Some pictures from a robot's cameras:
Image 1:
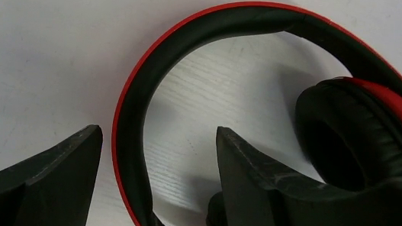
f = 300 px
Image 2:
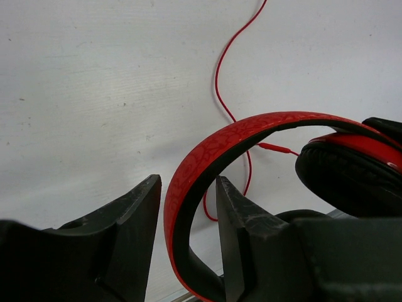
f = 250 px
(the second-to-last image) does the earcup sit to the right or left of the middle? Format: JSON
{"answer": "right"}
